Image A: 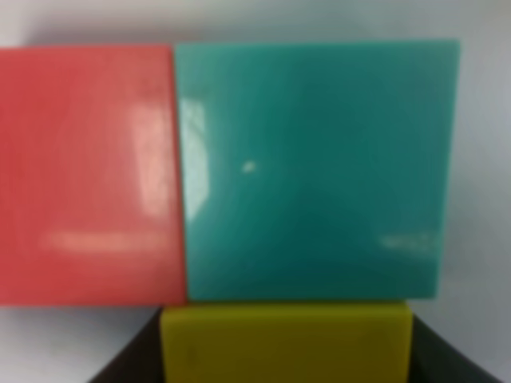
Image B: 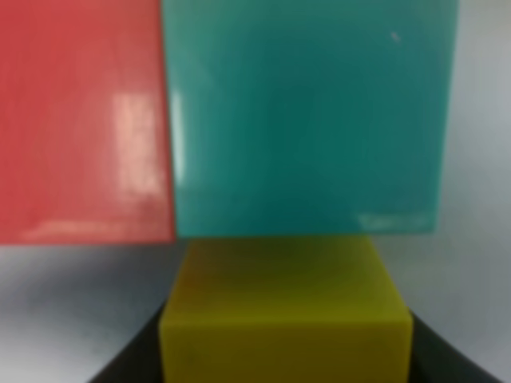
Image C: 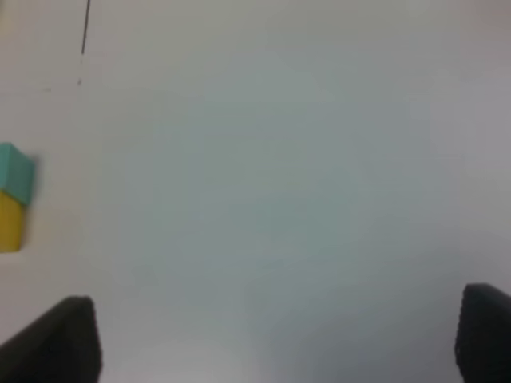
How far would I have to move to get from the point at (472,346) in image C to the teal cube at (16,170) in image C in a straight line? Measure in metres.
approx. 0.369 meters

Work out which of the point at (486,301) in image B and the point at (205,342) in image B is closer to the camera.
the point at (205,342) in image B

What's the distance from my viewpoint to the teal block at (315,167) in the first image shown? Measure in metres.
approx. 0.080 meters

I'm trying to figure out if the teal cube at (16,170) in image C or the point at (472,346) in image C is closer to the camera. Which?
the point at (472,346) in image C

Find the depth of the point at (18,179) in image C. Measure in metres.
approx. 0.390 meters

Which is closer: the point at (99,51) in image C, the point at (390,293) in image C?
the point at (390,293) in image C

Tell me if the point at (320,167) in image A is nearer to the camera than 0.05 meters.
no

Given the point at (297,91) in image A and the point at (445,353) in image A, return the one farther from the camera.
the point at (445,353) in image A

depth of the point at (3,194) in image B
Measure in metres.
approx. 0.074 meters

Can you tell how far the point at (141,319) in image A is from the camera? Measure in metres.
approx. 0.117 meters

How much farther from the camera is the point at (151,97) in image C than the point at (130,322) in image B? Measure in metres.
0.325 meters

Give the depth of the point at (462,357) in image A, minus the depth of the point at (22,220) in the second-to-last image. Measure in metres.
0.024 meters

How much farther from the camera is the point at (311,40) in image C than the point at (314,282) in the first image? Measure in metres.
0.374 meters

